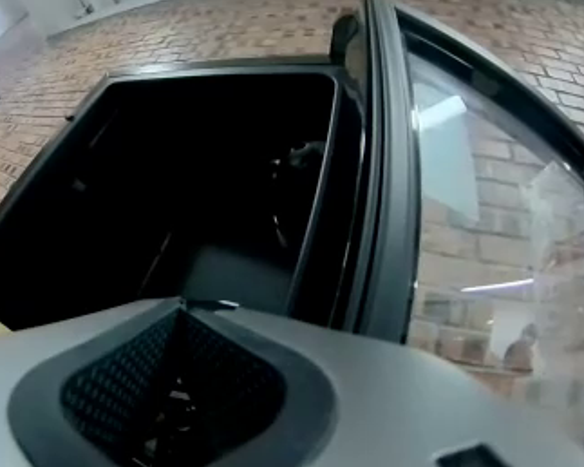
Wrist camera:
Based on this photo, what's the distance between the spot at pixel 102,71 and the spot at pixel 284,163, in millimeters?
1316 mm
